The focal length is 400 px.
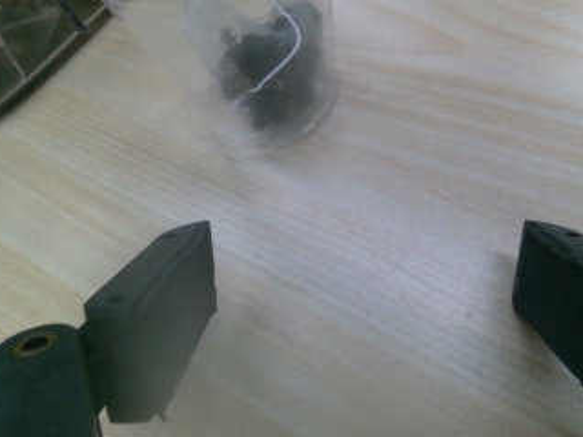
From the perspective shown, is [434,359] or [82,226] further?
[82,226]

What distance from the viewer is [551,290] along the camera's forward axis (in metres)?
0.073

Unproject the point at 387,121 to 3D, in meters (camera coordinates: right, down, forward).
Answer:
(0.032, -0.033, 0.131)

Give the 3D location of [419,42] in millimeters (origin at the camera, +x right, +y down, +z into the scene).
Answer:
(47, -65, 141)

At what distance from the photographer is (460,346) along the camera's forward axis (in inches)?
3.87

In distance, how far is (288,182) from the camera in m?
0.129

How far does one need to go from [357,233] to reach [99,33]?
0.483 feet

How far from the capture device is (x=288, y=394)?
0.338ft

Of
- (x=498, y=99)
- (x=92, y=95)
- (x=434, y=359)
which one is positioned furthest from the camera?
(x=92, y=95)

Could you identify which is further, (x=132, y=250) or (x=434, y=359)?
(x=132, y=250)

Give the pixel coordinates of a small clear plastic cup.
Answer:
(263, 62)

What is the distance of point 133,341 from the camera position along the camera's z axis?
0.063 meters

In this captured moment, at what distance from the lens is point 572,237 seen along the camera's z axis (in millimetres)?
73

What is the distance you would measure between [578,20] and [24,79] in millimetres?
211

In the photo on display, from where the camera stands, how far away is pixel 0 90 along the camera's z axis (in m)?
0.163

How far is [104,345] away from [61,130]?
0.124 metres

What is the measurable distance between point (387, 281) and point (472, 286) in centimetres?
2.3

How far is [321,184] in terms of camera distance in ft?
0.414
